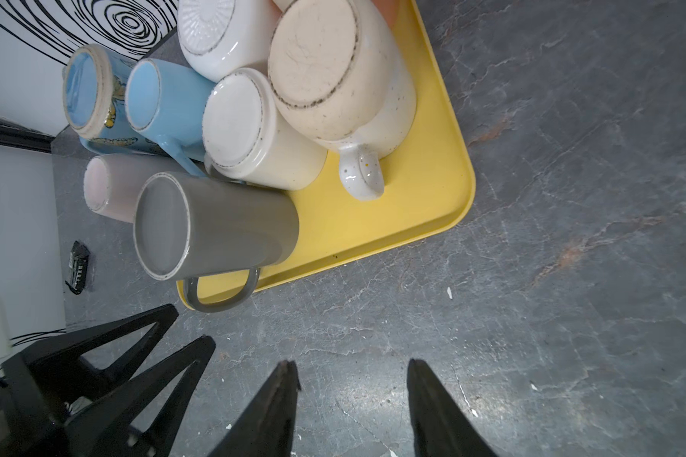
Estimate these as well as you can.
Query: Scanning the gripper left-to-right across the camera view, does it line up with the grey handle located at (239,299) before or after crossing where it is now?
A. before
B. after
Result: A
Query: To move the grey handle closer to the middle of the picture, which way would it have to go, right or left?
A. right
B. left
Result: A
